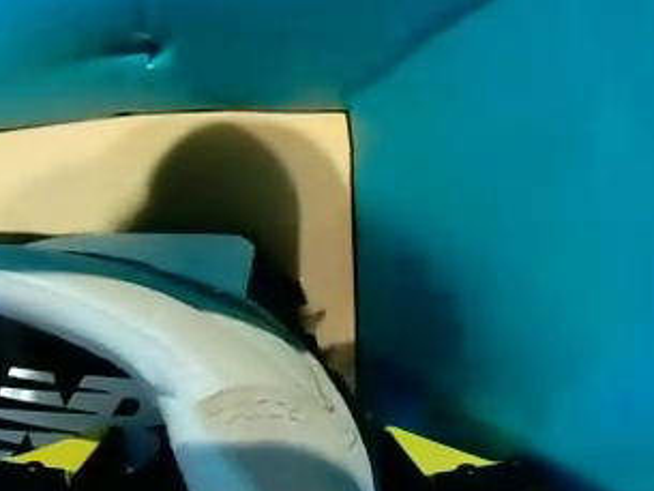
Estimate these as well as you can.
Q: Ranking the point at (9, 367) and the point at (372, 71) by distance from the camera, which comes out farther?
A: point at (372, 71)
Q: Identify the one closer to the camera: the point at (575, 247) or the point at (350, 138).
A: point at (575, 247)
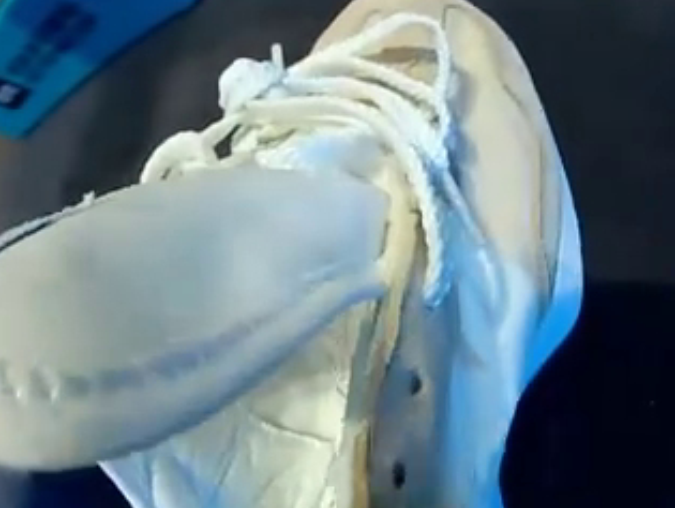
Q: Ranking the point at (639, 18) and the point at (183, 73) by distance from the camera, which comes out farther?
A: point at (183, 73)
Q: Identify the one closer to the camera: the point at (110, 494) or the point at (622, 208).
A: point at (622, 208)
